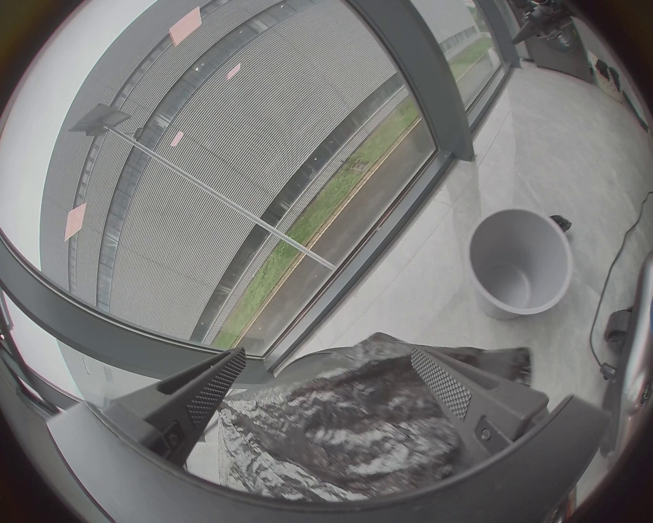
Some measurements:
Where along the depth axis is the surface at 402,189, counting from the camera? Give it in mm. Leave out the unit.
706
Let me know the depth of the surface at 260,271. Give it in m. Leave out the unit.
0.607
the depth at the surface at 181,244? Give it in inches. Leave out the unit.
17.0
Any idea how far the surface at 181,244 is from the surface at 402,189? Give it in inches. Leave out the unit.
33.8
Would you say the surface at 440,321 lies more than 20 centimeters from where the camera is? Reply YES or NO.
YES
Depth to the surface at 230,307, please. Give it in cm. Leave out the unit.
62.2
